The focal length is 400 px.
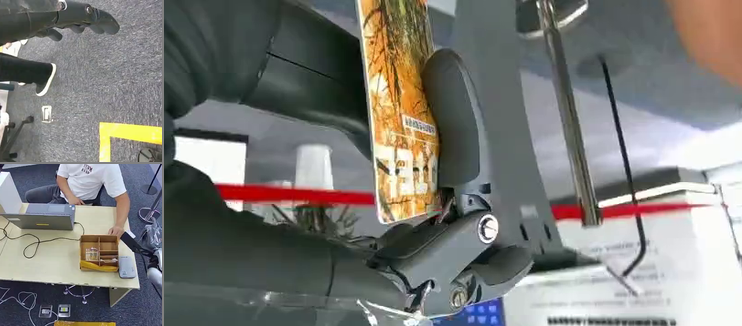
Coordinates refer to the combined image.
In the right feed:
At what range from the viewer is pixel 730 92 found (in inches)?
108.30

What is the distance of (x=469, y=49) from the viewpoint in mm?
1237

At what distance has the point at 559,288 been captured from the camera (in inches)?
214.45

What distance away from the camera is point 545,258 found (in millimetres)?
1083

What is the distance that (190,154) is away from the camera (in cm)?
226.7
